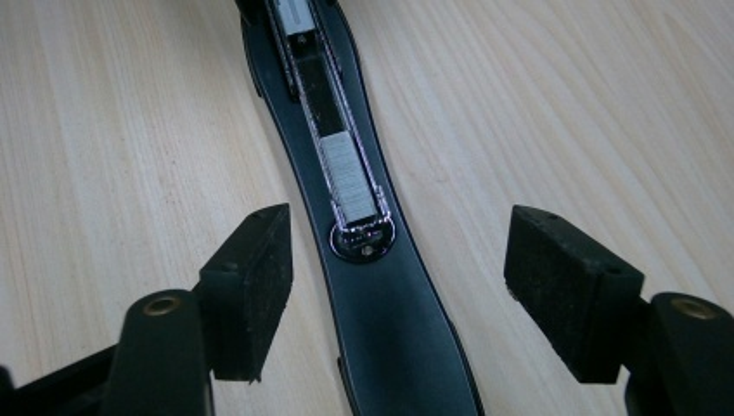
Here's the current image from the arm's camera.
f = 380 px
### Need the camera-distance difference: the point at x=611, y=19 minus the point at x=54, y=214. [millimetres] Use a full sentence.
The distance from the camera to the point at x=611, y=19 minus the distance to the point at x=54, y=214 comes out to 34 mm.

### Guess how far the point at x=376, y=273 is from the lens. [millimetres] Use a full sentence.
The depth of the point at x=376, y=273 is 158 mm.

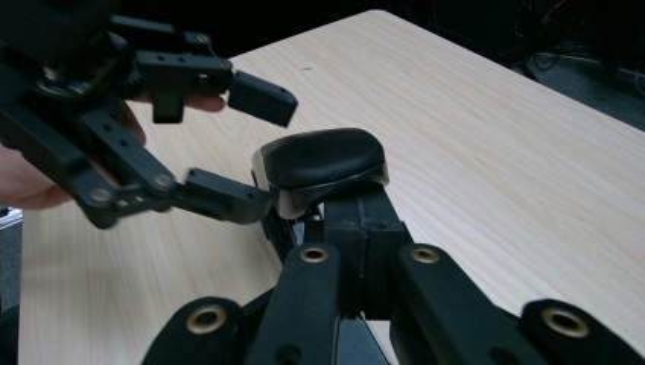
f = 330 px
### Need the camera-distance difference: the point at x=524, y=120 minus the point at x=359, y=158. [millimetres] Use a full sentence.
The distance from the camera to the point at x=524, y=120 minus the distance to the point at x=359, y=158 comes out to 270 mm.

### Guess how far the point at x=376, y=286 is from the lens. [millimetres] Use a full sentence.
The depth of the point at x=376, y=286 is 82 mm.

